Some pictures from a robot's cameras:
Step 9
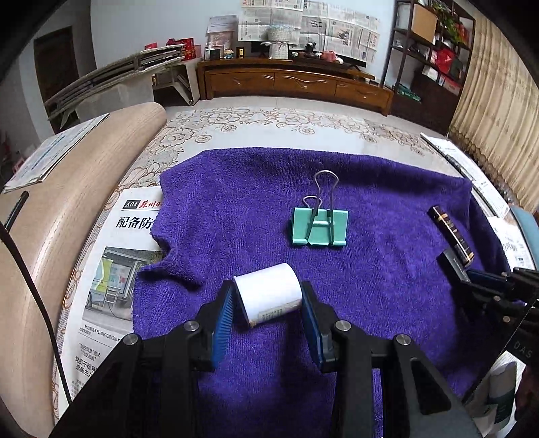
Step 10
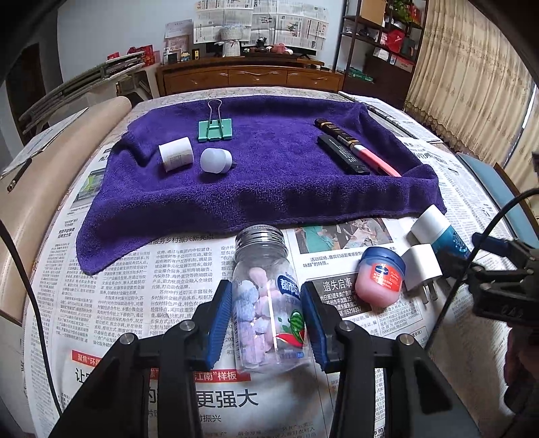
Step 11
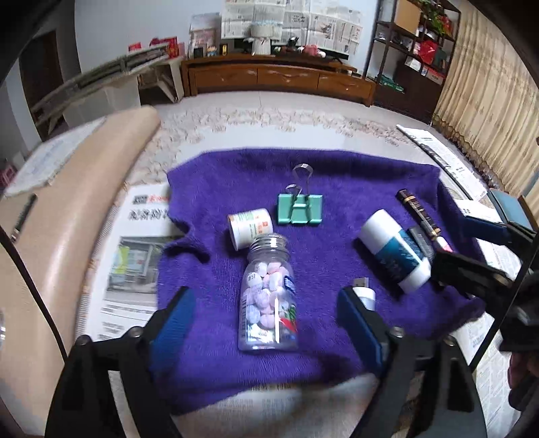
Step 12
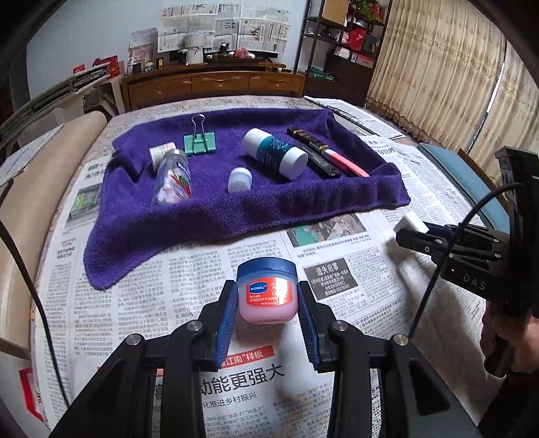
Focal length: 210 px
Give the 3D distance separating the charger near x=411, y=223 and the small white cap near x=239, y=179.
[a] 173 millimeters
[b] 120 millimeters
a
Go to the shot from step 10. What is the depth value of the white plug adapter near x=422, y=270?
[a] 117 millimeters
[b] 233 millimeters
a
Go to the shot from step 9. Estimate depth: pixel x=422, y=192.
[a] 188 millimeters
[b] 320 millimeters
a
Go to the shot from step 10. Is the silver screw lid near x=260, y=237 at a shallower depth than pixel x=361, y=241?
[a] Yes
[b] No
a
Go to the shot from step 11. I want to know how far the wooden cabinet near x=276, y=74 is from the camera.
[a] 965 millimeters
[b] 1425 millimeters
b
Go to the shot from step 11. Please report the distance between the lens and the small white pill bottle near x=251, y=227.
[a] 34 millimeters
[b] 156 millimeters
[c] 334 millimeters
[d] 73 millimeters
b
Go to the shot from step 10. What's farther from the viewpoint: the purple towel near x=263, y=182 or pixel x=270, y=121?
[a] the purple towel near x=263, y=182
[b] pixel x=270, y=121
b
